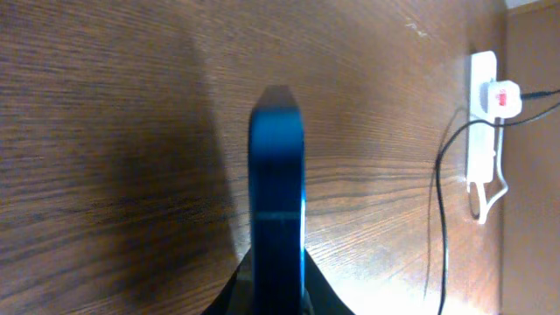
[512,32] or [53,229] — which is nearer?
[53,229]

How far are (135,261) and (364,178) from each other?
0.545ft

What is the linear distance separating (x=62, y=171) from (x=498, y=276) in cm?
88.9

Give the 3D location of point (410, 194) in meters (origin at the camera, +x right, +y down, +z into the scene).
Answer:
(0.130, 0.037, 0.283)

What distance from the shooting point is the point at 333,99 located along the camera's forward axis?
0.19 m

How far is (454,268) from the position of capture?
1.315 feet

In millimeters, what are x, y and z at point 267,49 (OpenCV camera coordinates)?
(-7, -57, 148)

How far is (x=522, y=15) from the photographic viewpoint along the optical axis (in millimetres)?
727

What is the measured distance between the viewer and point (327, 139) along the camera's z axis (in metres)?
0.18

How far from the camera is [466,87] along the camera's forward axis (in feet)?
1.43

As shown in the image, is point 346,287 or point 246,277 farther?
point 346,287

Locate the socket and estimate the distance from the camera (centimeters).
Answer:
[481,139], 43.5 centimeters

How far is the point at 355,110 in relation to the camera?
0.687 ft

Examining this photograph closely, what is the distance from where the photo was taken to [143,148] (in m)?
0.11

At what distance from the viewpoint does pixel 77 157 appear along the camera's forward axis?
3.59 inches

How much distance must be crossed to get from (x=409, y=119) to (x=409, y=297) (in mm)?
180

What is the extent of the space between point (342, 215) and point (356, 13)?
0.487ft

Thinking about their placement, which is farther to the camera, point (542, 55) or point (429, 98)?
point (542, 55)
